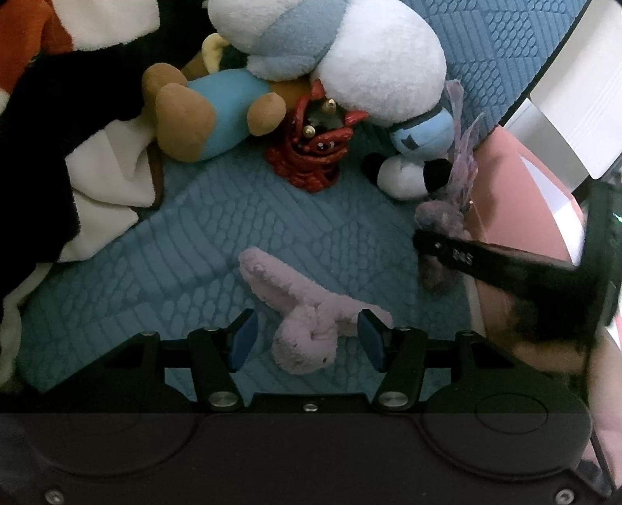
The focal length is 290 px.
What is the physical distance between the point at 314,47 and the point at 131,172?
166 mm

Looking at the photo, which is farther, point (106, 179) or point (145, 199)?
point (145, 199)

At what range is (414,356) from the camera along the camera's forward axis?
0.082m

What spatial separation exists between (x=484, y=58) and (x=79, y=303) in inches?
17.44

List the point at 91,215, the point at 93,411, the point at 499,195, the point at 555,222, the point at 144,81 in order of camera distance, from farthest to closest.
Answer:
the point at 499,195
the point at 555,222
the point at 144,81
the point at 91,215
the point at 93,411

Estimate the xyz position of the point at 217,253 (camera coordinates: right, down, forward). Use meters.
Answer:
(-0.069, 0.001, 0.204)

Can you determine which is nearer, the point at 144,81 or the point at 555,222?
the point at 144,81

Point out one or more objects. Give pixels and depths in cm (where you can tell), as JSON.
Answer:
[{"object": "red figurine", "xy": [311, 152], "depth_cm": 23.3}, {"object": "ornament", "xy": [443, 214]}, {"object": "cushion", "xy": [194, 253], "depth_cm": 19.6}, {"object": "pink box", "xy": [517, 194], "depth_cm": 27.3}, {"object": "small lilac plush bunny", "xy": [303, 311]}]

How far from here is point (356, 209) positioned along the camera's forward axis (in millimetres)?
282

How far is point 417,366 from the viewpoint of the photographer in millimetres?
76

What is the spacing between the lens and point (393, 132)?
24.9cm

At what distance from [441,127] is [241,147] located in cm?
18.4

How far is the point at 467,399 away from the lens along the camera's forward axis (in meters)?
0.057

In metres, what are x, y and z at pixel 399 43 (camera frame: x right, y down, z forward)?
(0.064, -0.158, 0.176)

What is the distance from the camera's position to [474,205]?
1.108ft

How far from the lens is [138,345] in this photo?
0.083 meters

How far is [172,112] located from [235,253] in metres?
0.110

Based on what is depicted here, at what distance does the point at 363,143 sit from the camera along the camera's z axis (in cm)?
32.8
